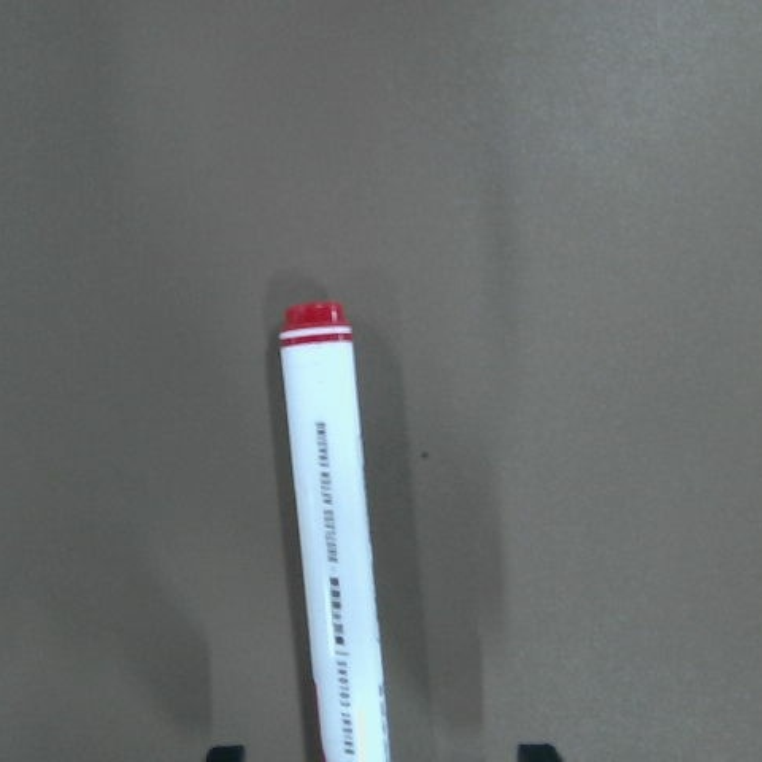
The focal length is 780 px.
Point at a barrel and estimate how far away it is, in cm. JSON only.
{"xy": [337, 540], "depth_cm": 16.4}
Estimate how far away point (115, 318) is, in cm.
18.4
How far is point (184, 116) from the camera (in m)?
0.184
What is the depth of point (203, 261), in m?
0.184
